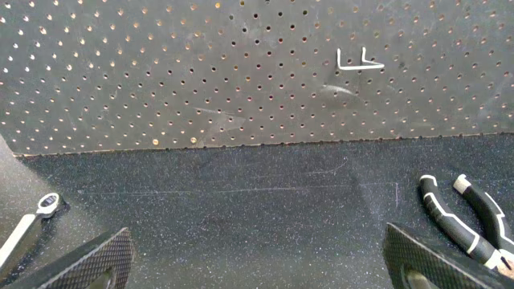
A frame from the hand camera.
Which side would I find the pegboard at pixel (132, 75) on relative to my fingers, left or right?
left
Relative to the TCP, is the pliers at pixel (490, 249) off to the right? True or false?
true
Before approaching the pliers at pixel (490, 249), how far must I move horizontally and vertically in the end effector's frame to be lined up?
0.184 m to the right and 0.090 m down
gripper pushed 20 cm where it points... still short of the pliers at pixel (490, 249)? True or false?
false
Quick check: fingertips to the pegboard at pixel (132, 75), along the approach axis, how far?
around 0.228 m
